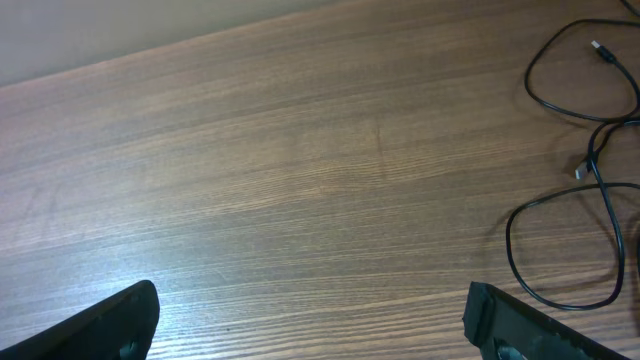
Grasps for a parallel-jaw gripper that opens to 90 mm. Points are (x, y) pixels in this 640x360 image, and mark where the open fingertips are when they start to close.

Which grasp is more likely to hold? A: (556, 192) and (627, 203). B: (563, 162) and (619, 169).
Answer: B

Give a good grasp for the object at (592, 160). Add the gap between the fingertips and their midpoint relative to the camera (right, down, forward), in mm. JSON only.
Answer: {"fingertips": [[572, 162], [610, 165]], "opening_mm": 32, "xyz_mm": [273, -15, 319]}

